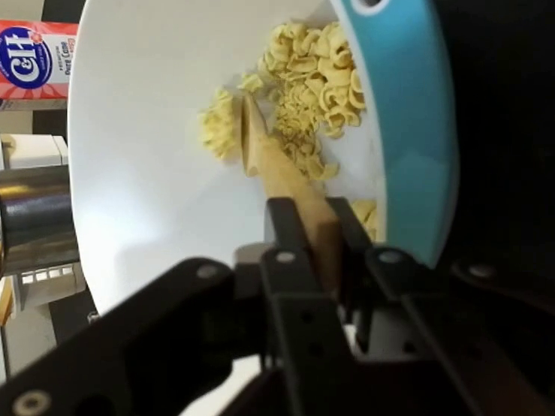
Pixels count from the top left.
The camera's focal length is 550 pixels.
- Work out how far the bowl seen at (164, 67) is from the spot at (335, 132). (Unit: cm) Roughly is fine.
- It comes to 13 cm.
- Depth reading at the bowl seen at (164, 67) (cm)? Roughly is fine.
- I'd say 39 cm.
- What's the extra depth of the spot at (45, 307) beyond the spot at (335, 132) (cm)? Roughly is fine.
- 65 cm.
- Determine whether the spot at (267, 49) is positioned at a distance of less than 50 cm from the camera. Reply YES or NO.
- YES.
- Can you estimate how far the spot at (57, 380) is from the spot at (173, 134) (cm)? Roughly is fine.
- Roughly 35 cm.
